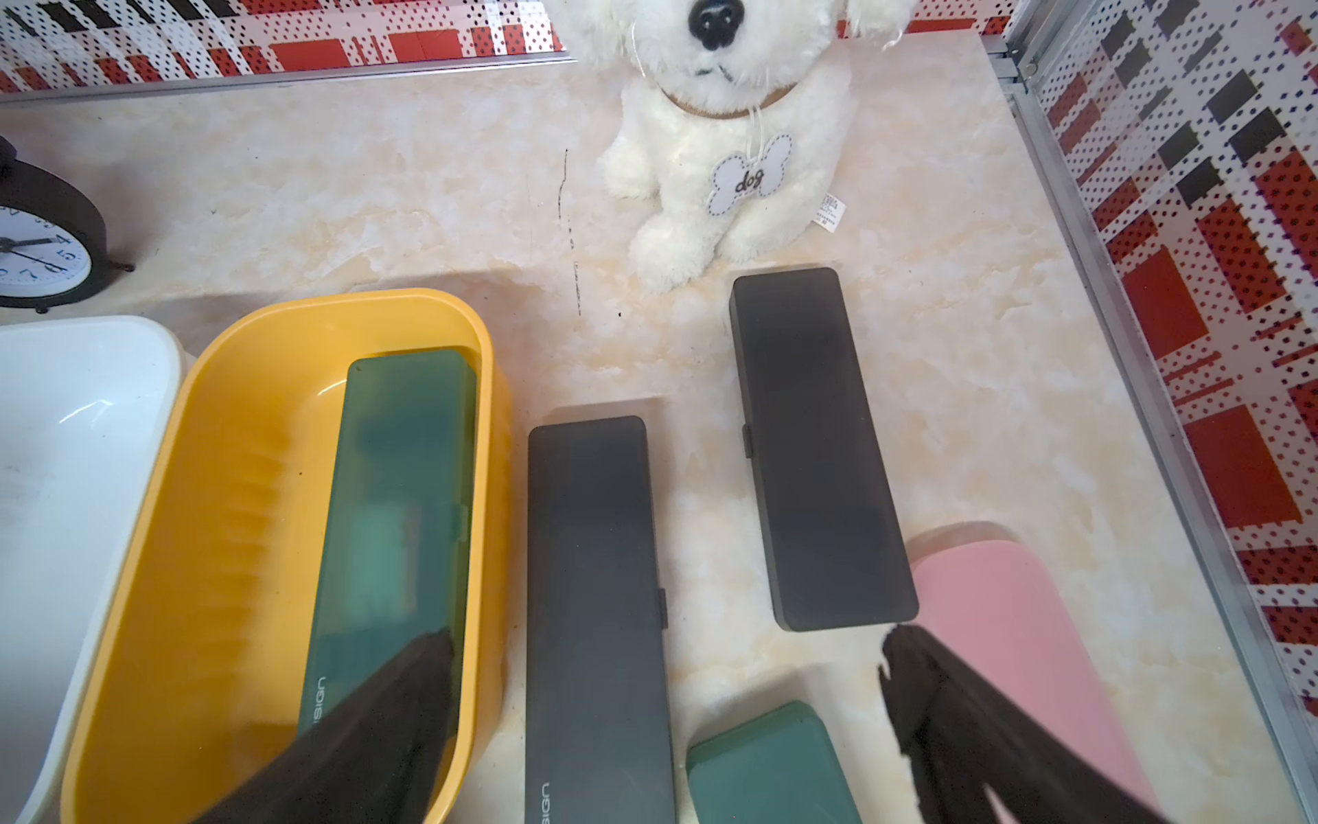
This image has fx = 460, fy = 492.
[request] Would panning the wrist camera slightly left bring the binned green case at (391, 593) nearer the image centre?
[reply] yes
[request] In photo terms, if a rope tied to the binned green case at (391, 593) is pulled rightwards, does the binned green case at (391, 593) move toward the centre or away from the centre?
[reply] toward the centre
